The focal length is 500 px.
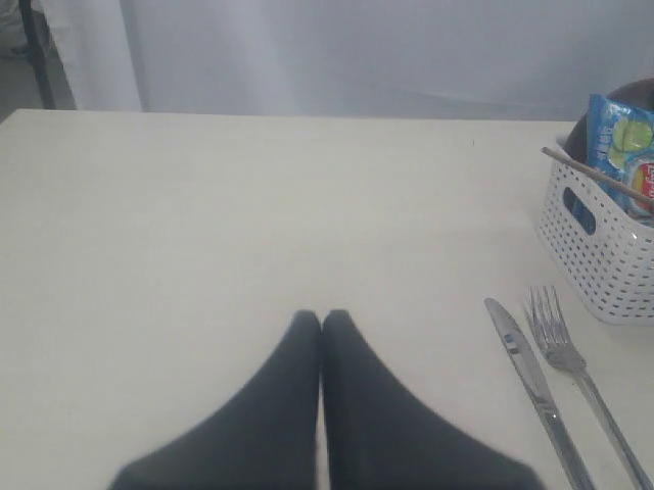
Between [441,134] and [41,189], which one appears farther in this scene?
[441,134]

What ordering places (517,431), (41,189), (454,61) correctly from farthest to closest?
(454,61) → (41,189) → (517,431)

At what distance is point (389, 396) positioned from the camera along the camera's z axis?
76 mm

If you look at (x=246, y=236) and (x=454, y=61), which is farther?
(x=454, y=61)

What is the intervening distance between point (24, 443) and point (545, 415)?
305mm

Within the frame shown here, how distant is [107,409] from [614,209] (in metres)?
0.358

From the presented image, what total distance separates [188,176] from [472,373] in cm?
35.0

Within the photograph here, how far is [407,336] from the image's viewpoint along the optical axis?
36.0 cm

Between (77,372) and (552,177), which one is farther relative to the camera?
(552,177)

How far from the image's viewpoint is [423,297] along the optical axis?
0.395 metres

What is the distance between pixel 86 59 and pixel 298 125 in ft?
1.147

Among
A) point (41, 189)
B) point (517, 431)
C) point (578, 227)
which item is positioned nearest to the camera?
point (517, 431)

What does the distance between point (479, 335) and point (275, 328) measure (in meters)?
0.147

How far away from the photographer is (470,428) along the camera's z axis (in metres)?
0.301

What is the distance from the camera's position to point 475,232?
47.1 centimetres

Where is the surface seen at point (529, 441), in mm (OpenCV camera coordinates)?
(118, 127, 294)

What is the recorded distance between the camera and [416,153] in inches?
23.56

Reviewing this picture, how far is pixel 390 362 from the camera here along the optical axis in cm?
33.9

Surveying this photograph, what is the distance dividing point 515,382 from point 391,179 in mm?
269

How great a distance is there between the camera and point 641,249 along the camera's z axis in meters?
0.337

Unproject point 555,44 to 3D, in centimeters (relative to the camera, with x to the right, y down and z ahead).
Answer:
(35.8, -27.7, 79.0)

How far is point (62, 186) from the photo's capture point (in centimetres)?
51.1

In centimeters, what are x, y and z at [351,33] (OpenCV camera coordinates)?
(4.0, -29.2, 77.9)
